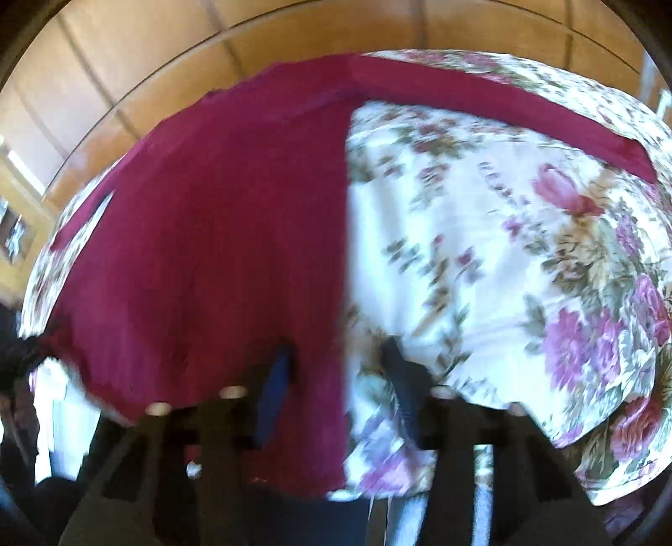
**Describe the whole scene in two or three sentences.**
A dark red long-sleeved garment is spread out on a white cloth printed with pink and purple flowers and green leaves. Behind it is a curved-looking surface of light brown panels, bent by the wide-angle lens. Dark gripper fingers reach in from the bottom of the view, and another dark device is partly visible at the left edge.

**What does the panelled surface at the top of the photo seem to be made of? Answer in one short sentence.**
It seems to be made of wood.

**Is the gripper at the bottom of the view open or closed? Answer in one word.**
Open

**What is the direct line distance between the spot at pixel [507, 367] and the spot at pixel [551, 280]? Report lengths in millimeters.**
61

